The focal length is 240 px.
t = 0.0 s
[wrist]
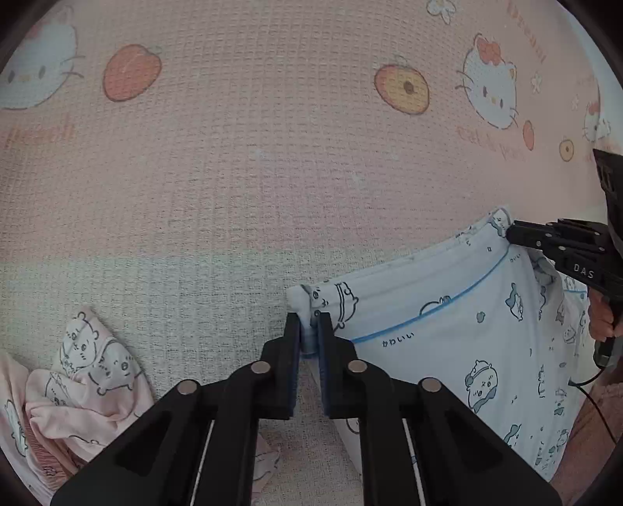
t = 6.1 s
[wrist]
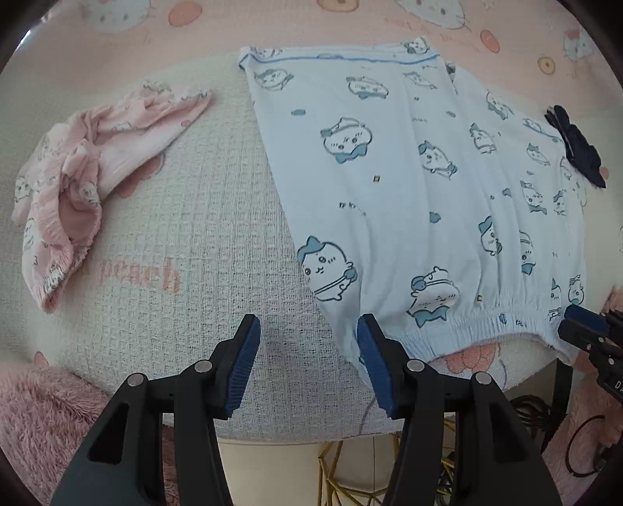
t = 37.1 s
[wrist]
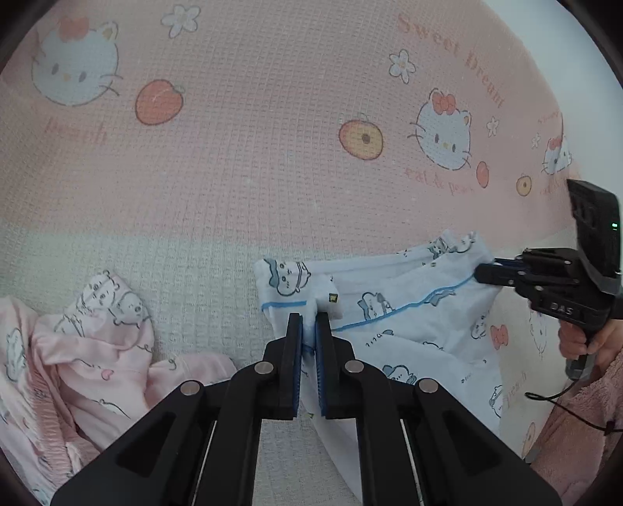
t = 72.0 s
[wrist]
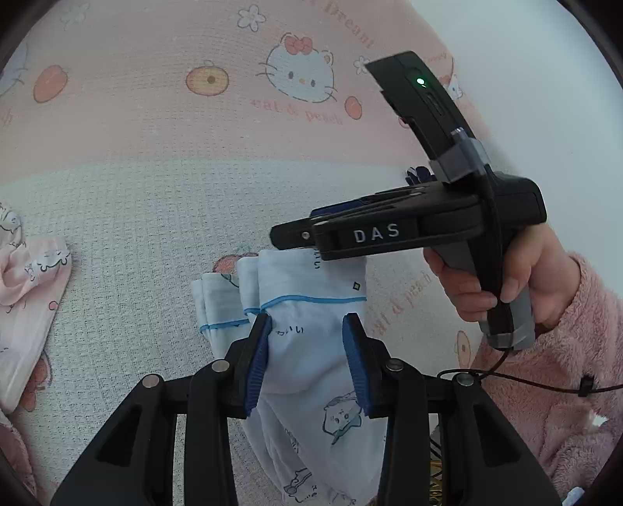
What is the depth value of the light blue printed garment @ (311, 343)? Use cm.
11.7 cm
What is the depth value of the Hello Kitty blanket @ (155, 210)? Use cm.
17.3 cm
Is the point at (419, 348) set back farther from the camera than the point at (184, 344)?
yes
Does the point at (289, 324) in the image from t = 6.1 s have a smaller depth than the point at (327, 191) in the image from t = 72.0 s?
yes
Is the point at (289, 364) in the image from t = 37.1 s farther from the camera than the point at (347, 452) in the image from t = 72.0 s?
no
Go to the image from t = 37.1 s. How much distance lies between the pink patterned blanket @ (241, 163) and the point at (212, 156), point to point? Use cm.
3.4 cm
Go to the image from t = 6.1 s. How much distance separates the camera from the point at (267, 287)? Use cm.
14.1 cm
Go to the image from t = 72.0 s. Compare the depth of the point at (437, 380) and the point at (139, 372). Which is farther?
the point at (139, 372)
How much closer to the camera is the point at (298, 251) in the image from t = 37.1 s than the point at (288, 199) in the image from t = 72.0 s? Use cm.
5.2 cm
